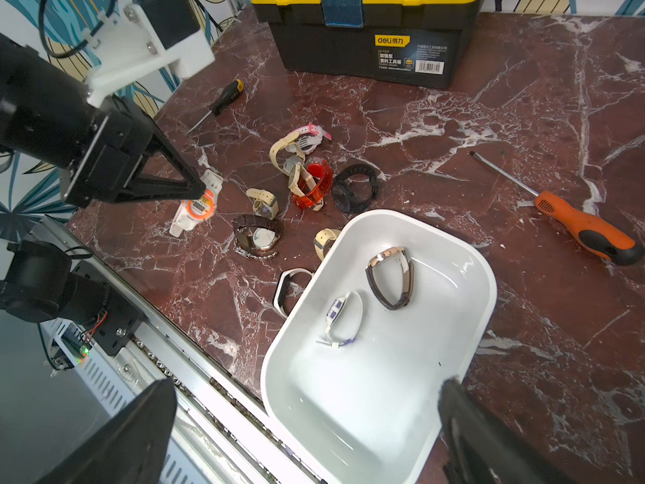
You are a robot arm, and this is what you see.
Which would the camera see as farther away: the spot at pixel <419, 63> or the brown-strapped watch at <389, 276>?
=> spot at pixel <419, 63>
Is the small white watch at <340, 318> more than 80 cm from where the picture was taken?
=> nope
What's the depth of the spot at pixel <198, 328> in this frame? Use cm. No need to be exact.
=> 39
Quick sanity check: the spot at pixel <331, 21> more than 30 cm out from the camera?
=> yep
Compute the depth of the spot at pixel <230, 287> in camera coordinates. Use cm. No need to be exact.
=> 40
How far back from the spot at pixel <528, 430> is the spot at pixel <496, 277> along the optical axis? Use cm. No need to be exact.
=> 6
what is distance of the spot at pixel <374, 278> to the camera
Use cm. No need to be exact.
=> 36
